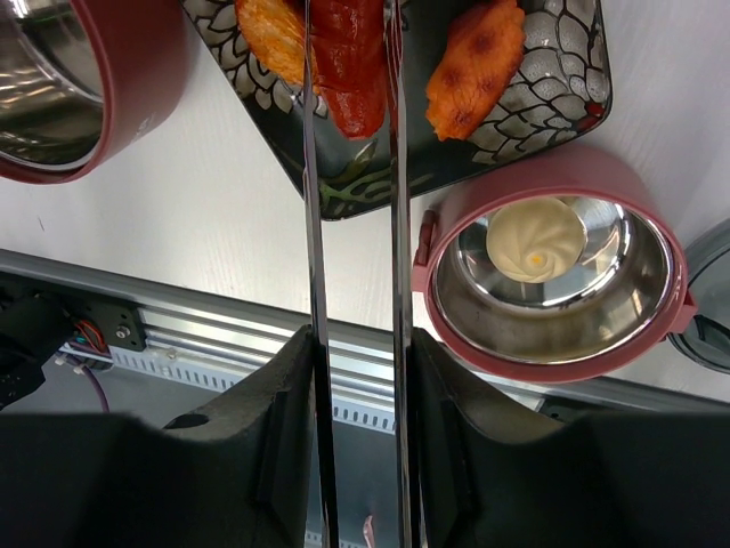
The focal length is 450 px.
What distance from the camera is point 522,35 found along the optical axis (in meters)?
0.22

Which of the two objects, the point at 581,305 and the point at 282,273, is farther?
the point at 282,273

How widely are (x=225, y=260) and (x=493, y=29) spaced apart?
27.2 centimetres

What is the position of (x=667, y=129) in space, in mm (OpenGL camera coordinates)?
(169, 85, -250)

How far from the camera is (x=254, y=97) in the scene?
269 millimetres

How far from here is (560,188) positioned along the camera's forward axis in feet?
0.71

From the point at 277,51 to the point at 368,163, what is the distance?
85 millimetres

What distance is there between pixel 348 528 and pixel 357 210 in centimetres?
56.1

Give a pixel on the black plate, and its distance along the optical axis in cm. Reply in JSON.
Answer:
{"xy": [559, 80], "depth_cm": 23.3}

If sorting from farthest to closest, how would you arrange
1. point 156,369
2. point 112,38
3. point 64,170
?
point 156,369 → point 64,170 → point 112,38

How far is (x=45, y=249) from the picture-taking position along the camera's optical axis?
1.400ft

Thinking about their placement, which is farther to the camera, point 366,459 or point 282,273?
point 366,459

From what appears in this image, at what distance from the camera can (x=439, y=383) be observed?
9.7 centimetres

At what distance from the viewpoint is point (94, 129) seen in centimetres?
27.3

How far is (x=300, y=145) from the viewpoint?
28.7 centimetres

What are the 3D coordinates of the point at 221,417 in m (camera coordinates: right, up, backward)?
(-0.026, -0.024, -0.077)

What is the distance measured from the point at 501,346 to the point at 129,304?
359 millimetres

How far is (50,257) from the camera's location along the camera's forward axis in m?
0.43
